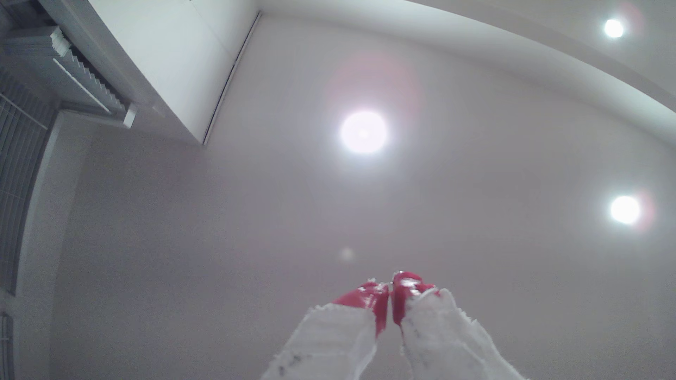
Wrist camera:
point 381,46 depth (from camera) ... 862 millimetres.
the pale ceiling at 183,237 depth ... 746 millimetres.
point 93,352 camera distance ... 678 millimetres.
farther one between point 428,336 and point 80,317 ... Point 80,317.
point 386,69 camera distance ... 849 millimetres.
